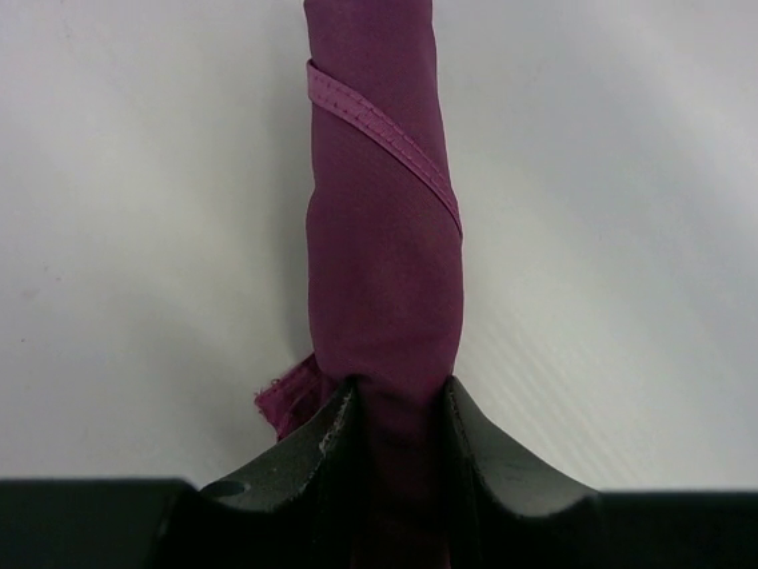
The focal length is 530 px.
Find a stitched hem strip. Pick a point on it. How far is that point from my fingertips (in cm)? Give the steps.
Where the fingertips would meet: at (396, 388), depth ≈ 14.9 cm
Stitched hem strip: at (383, 136), depth ≈ 14.2 cm
Ahead = object depth - fingertip depth = 14.2 - 14.9 = -0.7 cm
Right of the fingertips ≈ -0.3 cm
Down from the fingertips ≈ -6.9 cm
Distance = √(ahead² + right² + down²) = √((-0.7)² + (-0.3)² + (-6.9)²) = 6.9 cm
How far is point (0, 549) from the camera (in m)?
0.032
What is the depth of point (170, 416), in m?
0.143
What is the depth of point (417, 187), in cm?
14.3
